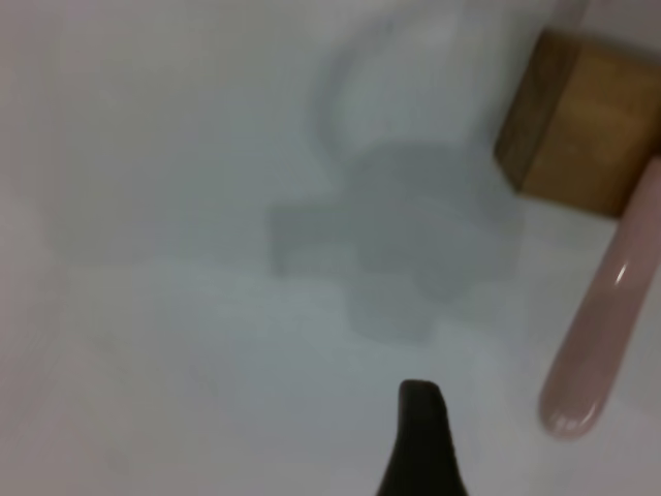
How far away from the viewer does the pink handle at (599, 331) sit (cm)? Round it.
14
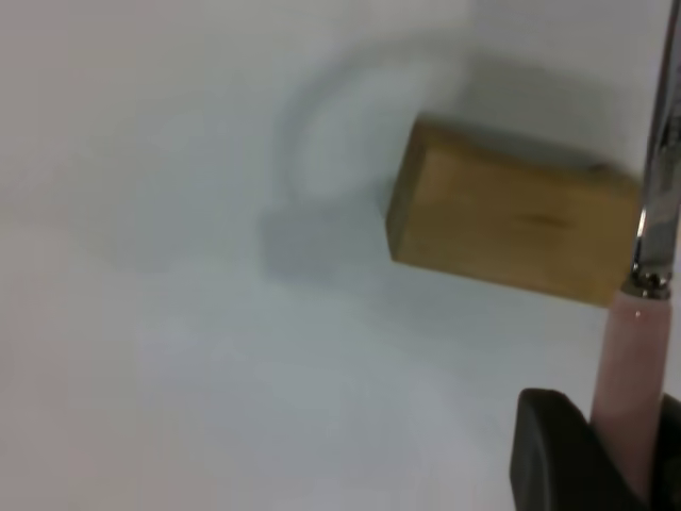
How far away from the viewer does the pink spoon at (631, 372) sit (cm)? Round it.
11
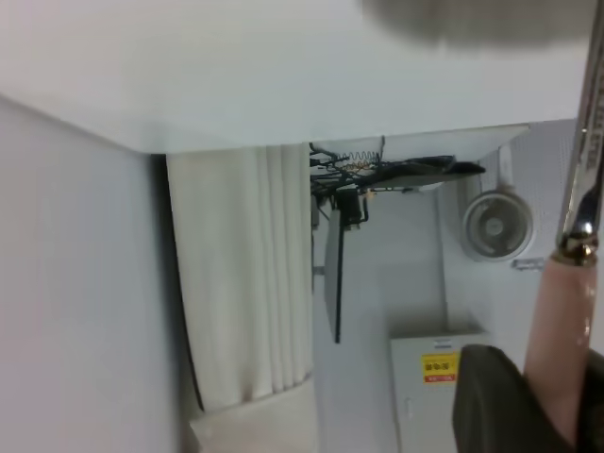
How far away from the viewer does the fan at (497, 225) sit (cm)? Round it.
258
